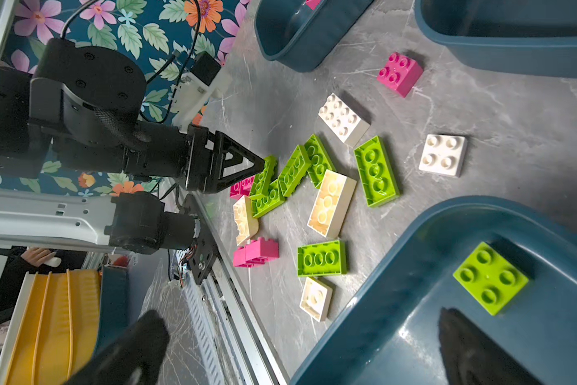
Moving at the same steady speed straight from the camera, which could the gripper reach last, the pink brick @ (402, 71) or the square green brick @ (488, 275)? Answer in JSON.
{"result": "the pink brick"}
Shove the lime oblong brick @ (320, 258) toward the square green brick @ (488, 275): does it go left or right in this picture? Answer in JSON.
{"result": "right"}
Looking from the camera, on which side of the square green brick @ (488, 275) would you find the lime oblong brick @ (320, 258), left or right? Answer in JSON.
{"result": "left"}
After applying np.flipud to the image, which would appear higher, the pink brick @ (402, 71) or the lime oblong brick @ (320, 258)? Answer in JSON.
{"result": "the lime oblong brick"}
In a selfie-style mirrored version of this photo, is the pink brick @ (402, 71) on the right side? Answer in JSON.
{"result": "no"}
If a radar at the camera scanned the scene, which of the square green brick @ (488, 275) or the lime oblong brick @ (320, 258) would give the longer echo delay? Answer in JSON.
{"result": "the lime oblong brick"}
